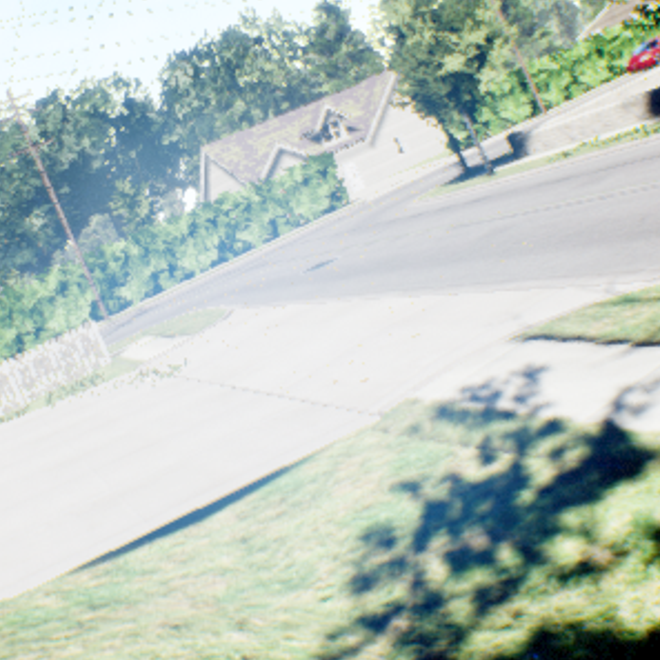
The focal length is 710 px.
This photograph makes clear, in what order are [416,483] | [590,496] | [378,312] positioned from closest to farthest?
[590,496] < [416,483] < [378,312]

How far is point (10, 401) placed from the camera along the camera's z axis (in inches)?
758

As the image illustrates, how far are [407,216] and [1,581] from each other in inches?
759

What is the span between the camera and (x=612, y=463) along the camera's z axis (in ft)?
17.1

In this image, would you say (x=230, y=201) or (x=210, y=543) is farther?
(x=230, y=201)

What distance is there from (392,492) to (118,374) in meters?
12.0

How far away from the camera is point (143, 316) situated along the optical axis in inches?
1106

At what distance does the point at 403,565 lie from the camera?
502 centimetres

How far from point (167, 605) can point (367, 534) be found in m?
1.48

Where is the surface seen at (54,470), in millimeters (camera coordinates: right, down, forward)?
(-3724, 1872, 9466)

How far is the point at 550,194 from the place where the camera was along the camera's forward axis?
1653 cm

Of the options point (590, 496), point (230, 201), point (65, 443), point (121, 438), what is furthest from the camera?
point (230, 201)

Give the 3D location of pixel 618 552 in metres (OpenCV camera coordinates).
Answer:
(1.46, 1.12, 4.45)

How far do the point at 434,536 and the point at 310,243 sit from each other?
23984 mm

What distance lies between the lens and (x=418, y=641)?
4.29 meters

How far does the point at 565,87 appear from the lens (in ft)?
168

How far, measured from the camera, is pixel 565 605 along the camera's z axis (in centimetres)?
419

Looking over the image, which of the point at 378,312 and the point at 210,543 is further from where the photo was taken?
the point at 378,312

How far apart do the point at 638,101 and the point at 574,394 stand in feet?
59.8

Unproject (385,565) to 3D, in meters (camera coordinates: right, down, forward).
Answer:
(0.29, 1.46, 5.08)

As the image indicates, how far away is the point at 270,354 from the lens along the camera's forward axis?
12.1 m

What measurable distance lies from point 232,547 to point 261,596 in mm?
934
